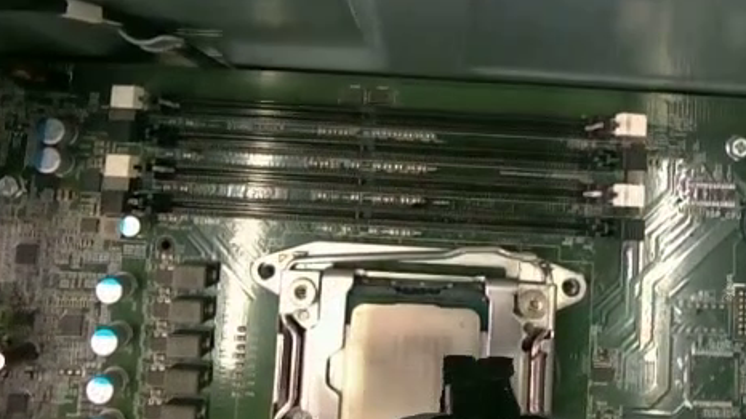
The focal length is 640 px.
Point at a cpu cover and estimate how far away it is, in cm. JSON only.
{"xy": [417, 275], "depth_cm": 19.2}
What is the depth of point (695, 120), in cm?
20.2
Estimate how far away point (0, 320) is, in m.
0.193
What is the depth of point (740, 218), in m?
0.200
